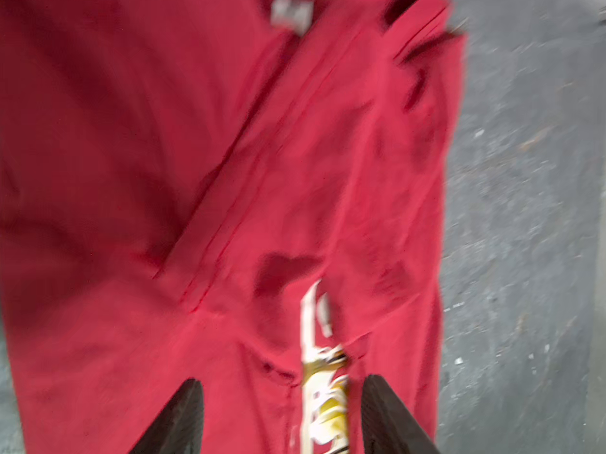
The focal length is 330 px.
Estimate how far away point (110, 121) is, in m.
0.116
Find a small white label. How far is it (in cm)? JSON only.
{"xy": [291, 12], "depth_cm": 14.4}
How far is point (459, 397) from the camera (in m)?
0.277
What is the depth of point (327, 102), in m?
0.149
